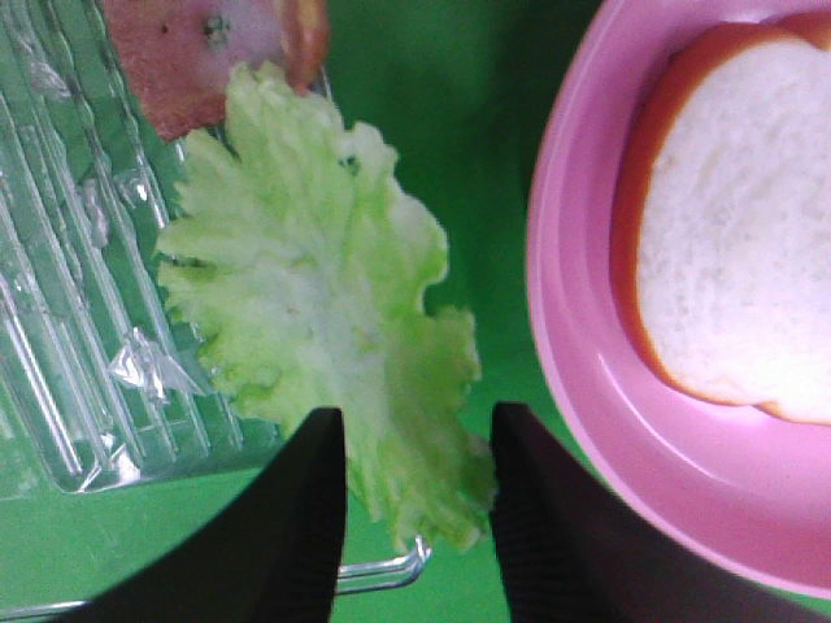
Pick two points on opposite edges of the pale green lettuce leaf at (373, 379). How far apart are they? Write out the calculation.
Actual span ≈ 10.5 cm
Edges: (231, 150), (473, 541)
Apparent span = √((473 − 231)² + (541 − 150)²) = 460 px
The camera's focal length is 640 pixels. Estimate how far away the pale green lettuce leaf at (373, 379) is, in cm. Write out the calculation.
Distance from the camera = focal length × actual span / apparent span = 640 × 10.5 / 460 = 14.6 cm
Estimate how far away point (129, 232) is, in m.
0.181
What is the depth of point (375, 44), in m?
0.163
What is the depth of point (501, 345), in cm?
19.0
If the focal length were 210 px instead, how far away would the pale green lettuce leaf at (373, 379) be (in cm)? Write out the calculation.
Distance from the camera = focal length × actual span / apparent span = 210 × 10.5 / 460 = 4.8 cm
